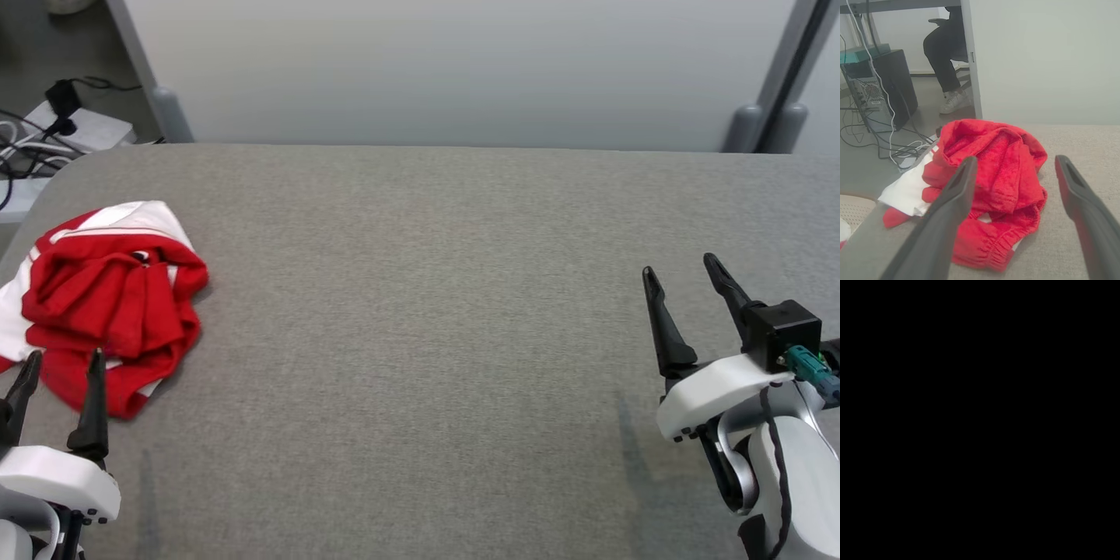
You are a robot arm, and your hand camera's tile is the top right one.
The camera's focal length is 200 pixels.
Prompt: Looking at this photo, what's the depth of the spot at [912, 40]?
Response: 2.890 m.

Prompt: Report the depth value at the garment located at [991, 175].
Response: 0.208 m.

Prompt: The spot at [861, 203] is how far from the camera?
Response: 0.709 m.

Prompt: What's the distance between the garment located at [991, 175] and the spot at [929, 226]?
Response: 0.142 m.

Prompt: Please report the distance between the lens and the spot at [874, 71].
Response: 1.192 m.

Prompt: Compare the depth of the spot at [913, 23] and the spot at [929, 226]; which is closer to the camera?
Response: The spot at [929, 226].

